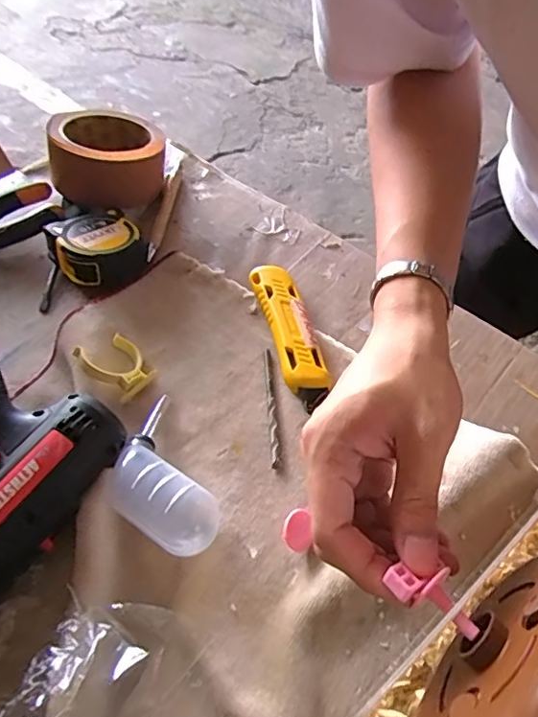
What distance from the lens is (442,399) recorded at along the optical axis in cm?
25.9

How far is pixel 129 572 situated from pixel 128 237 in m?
0.26

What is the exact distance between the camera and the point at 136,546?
339 millimetres

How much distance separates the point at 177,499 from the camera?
31.9 centimetres

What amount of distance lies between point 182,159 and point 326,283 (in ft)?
0.75

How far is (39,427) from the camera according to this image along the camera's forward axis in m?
0.34

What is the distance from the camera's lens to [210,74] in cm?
221.0

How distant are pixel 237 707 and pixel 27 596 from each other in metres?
0.13

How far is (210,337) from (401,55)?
242 mm

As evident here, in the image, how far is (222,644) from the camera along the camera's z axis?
30.8cm

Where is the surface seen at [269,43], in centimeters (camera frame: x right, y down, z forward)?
(0.3, -141.0, 237.9)

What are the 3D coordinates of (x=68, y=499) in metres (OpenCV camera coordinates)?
(-0.112, 0.079, 0.332)

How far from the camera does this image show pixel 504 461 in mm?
348

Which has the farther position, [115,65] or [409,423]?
[115,65]

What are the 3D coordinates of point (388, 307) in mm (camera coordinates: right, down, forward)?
(67, -29, 302)

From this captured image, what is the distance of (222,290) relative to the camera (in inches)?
18.29

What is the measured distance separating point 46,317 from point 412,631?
0.34 metres

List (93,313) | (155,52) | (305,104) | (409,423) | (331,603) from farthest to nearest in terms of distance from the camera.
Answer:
1. (155,52)
2. (305,104)
3. (93,313)
4. (331,603)
5. (409,423)

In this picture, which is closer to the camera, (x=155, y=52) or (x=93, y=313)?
(x=93, y=313)

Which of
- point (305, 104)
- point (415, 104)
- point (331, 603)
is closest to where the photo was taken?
point (331, 603)

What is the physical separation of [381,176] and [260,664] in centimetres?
29.5

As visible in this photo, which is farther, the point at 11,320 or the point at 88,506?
the point at 11,320

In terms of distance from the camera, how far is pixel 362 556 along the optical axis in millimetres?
247
